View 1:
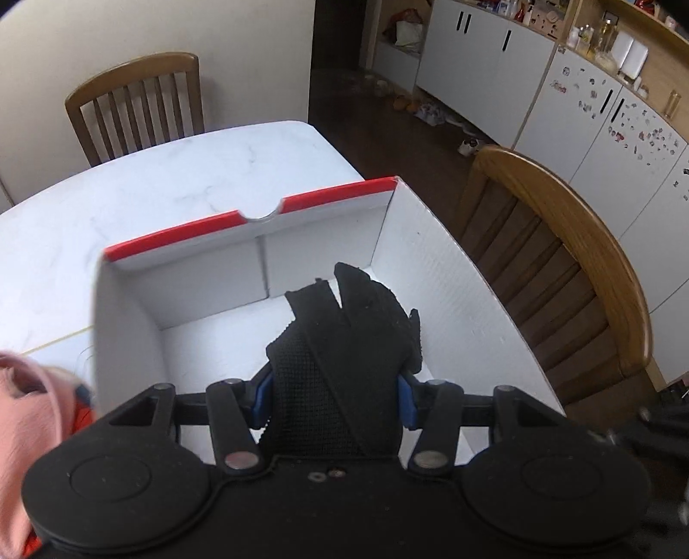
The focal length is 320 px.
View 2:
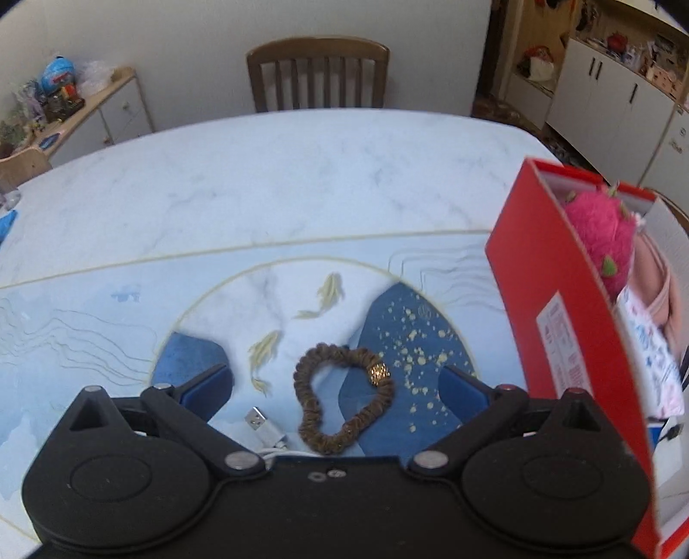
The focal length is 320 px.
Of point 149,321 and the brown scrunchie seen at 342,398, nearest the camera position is the brown scrunchie seen at 342,398.
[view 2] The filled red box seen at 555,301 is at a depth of 17.0 cm.
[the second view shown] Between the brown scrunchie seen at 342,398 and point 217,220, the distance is 21.6 cm.
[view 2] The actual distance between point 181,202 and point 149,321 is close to 15.6 cm.
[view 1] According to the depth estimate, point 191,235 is 15.4 cm from the camera.
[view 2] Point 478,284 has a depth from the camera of 26.0 cm.
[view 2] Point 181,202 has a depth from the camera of 32.5 cm.
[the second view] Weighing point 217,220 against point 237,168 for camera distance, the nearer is point 217,220.
